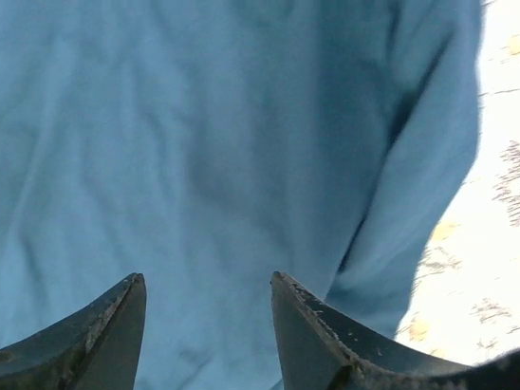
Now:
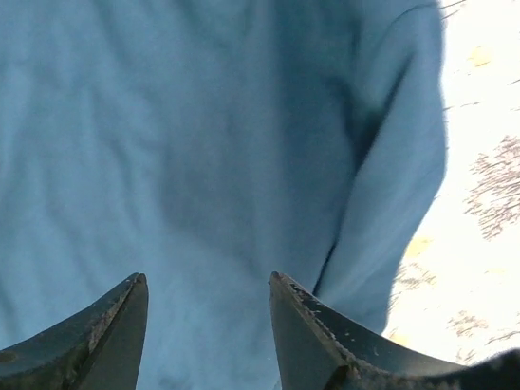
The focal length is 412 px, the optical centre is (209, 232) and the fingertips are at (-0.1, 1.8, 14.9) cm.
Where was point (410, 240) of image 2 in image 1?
[436, 224]
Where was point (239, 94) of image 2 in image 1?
[277, 71]
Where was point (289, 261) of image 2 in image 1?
[318, 233]
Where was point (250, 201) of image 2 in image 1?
[282, 174]
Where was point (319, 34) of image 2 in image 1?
[359, 15]
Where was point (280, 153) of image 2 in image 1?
[315, 127]
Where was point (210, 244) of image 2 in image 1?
[240, 215]
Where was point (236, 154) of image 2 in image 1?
[271, 128]
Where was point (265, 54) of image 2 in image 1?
[305, 33]
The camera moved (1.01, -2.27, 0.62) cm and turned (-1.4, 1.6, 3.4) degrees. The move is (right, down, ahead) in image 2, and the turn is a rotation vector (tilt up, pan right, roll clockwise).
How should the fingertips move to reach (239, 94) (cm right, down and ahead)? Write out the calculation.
Same point in image 1: (277, 71)
Lens distortion: small
Without the rotation = (277, 71) rotated by (1.4, -1.6, -3.4) degrees = (256, 56)
Shift in y = 56 - 94 = -38 px
Pixels from centre = 56 - 232 = -176 px
Depth = (focal length * move down - pixels from centre * move ahead) / shift = (412 * (-2.27) - (-176) * 0.62) / (-38) = (-935.24 - (-109.12)) / (-38) = -826.12 / (-38) = 21.7 cm
Right of the camera = (x - centre x) * depth / focal length = (239 - 209) * 21.7 / 412 = 1.6 cm
Down from the camera = (y - centre y) * depth / focal length = (94 - 232) * 21.7 / 412 = -7.3 cm
From the fingertips = (right, down, depth) - fingertips = (1.6, -7.3, 21.7) - (-0.1, 1.8, 14.9) = (1.7, -9.1, 6.8) cm
Between the fingers? no
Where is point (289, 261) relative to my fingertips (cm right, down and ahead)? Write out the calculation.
Same point in image 1: (318, 233)
Lens distortion: small
Without the rotation = (318, 233) rotated by (1.4, -1.6, -3.4) degrees = (305, 217)
Shift in y = 217 - 261 = -44 px
Pixels from centre = 217 - 232 = -15 px
Depth = (focal length * move down - pixels from centre * move ahead) / shift = (412 * (-2.27) - (-15) * 0.62) / (-44) = (-935.24 - (-9.3)) / (-44) = -925.94 / (-44) = 21.0 cm
Right of the camera = (x - centre x) * depth / focal length = (289 - 209) * 21.0 / 412 = 4.1 cm
Down from the camera = (y - centre y) * depth / focal length = (261 - 232) * 21.0 / 412 = 1.5 cm
From the fingertips = (right, down, depth) - fingertips = (4.1, 1.5, 21.0) - (-0.1, 1.8, 14.9) = (4.2, -0.3, 6.1) cm
Between the fingers? no
